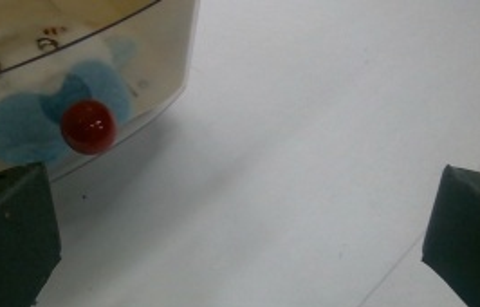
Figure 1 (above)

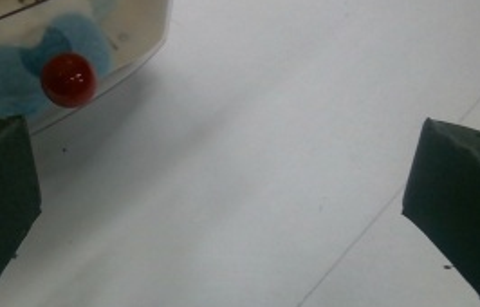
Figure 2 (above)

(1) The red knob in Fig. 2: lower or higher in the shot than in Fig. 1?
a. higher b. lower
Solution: a
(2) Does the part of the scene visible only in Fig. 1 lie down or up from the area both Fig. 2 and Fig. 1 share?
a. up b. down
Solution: a
